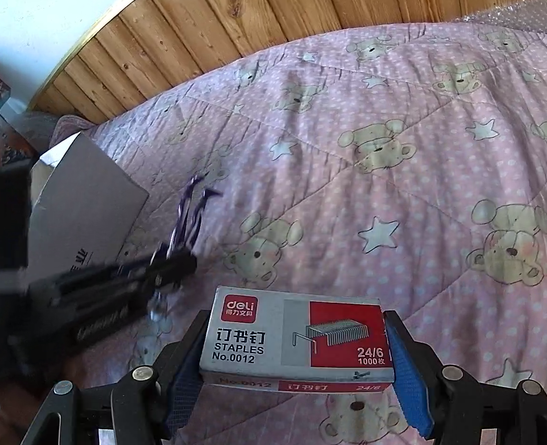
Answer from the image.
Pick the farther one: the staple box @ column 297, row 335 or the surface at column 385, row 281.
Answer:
The surface at column 385, row 281
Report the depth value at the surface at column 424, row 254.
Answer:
6.3 inches
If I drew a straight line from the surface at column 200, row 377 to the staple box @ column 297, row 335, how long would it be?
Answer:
1.5 inches
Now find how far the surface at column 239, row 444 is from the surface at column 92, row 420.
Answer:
4.8 inches
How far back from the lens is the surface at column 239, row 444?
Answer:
5.7 inches
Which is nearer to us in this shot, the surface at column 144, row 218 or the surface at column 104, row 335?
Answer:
The surface at column 104, row 335
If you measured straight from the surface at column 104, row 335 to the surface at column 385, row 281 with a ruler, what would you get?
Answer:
6.3 inches
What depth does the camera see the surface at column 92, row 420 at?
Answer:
2.3 inches
